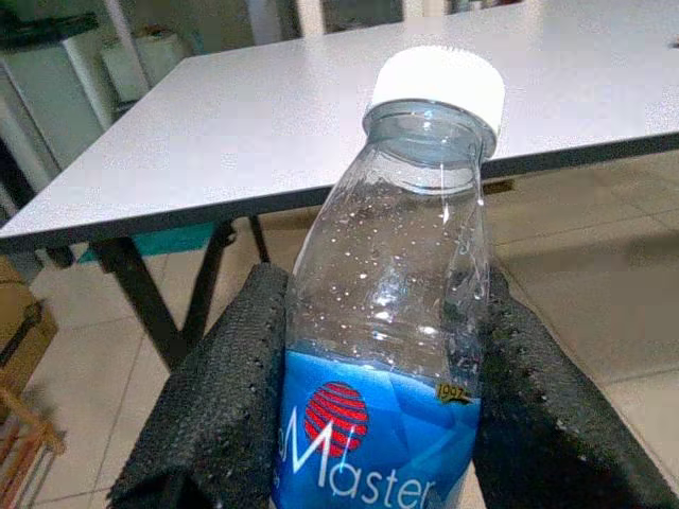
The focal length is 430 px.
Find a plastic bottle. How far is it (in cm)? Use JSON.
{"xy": [387, 319], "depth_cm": 6.9}
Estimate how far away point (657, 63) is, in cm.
46.0
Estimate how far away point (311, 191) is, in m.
0.339
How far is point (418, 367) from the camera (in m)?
0.066
